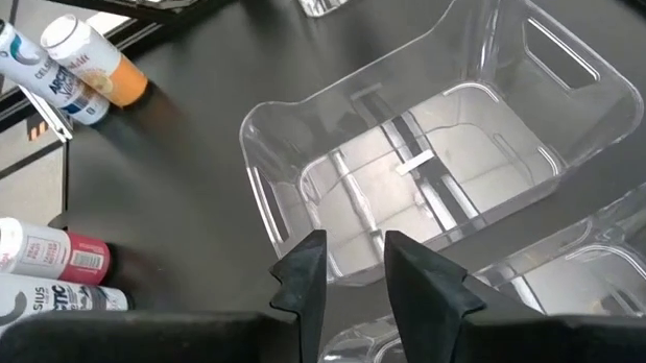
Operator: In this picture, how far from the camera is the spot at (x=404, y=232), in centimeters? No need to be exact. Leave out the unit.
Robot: 33
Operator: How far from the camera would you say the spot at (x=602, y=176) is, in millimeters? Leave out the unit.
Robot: 294
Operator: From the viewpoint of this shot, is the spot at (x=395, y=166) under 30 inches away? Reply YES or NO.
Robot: YES
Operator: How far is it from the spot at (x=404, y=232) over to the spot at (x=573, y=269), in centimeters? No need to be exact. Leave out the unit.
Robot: 14
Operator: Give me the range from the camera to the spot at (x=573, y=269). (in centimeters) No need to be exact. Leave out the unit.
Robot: 27
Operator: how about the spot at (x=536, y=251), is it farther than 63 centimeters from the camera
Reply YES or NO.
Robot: NO
